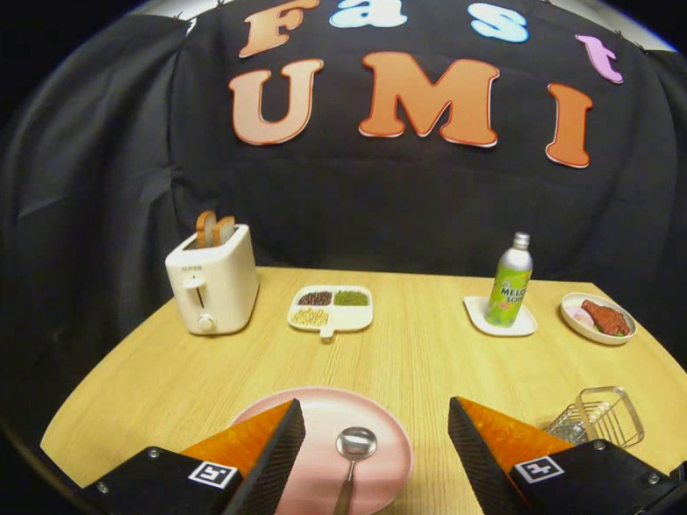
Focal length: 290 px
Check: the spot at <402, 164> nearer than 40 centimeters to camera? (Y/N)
N
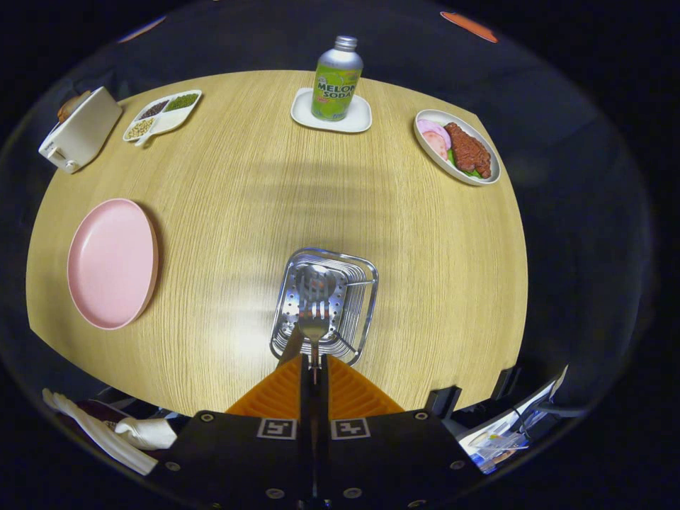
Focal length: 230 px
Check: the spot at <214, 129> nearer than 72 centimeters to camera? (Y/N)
Y
